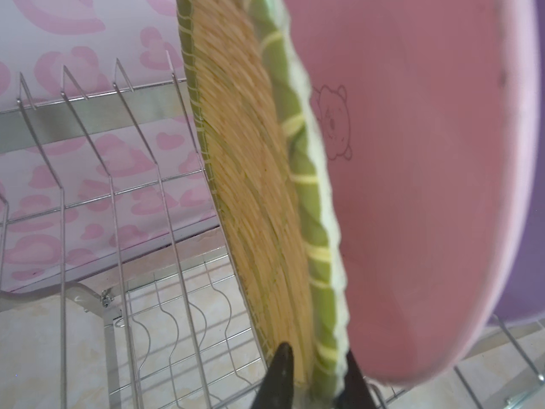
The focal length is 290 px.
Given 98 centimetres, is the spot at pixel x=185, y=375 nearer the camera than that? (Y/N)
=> Y
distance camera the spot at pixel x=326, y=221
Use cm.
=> About 5.7 centimetres
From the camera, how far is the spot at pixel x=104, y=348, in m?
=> About 0.468 metres
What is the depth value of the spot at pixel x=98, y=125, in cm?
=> About 19.8 centimetres
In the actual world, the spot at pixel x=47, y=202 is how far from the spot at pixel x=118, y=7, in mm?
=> About 274 millimetres
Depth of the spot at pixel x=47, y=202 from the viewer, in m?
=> About 0.443 metres
